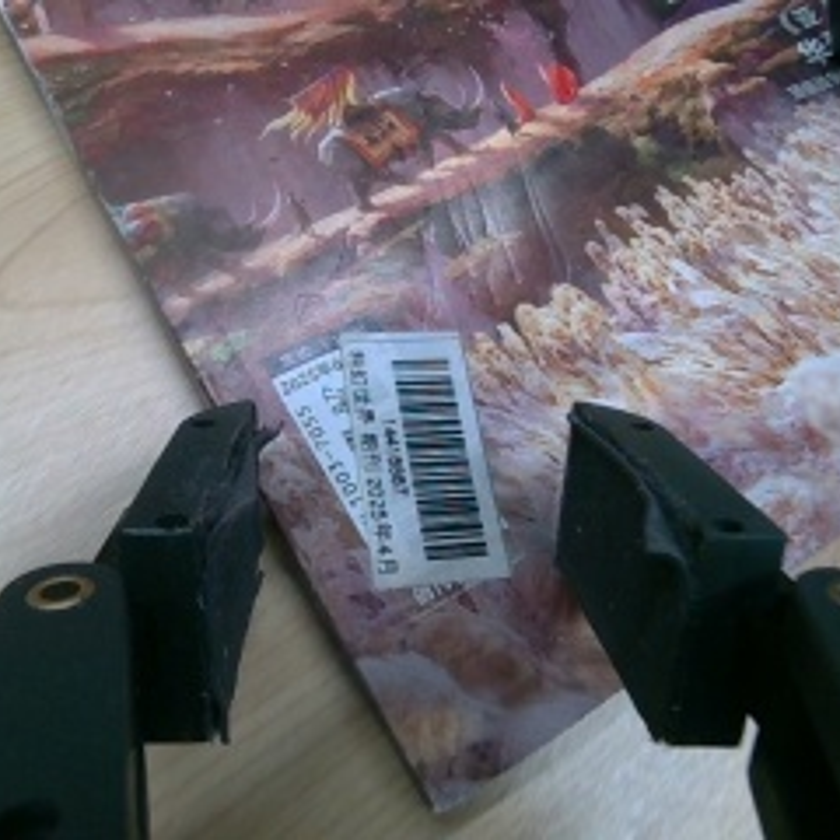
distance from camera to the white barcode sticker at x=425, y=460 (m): 0.099
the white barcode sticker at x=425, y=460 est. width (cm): 1.6
